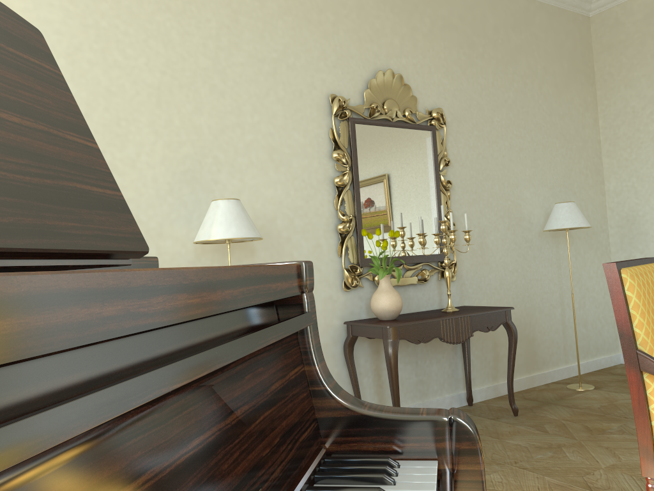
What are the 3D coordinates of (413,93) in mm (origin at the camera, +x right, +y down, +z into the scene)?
(667, -1170, 4367)

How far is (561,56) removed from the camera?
5434mm

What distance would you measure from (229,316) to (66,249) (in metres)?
0.30

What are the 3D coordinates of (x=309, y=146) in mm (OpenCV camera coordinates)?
(-118, -670, 3821)

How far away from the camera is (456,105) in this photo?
15.1 feet

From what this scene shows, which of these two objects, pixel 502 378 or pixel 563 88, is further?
pixel 563 88

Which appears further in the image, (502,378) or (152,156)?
(502,378)

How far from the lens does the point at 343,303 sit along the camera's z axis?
12.7ft

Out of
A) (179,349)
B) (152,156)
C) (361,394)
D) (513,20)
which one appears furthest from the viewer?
(513,20)

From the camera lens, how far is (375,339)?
158 inches

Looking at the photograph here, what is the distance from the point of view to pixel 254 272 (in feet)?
2.23

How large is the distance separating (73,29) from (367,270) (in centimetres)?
234

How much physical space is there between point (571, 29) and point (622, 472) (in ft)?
14.2

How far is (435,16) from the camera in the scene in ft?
14.9

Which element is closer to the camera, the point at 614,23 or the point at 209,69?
the point at 209,69

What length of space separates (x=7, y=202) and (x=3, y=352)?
15 centimetres

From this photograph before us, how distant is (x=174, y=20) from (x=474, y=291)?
9.71 feet

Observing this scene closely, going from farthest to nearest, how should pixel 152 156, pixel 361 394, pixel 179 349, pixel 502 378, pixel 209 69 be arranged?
1. pixel 502 378
2. pixel 361 394
3. pixel 209 69
4. pixel 152 156
5. pixel 179 349

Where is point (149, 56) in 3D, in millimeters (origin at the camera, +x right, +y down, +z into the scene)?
(-1025, -1091, 3274)

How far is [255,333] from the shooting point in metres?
0.63

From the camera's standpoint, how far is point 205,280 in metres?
0.54

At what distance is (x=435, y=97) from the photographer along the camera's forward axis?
4493mm

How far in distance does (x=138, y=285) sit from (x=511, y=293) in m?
4.73
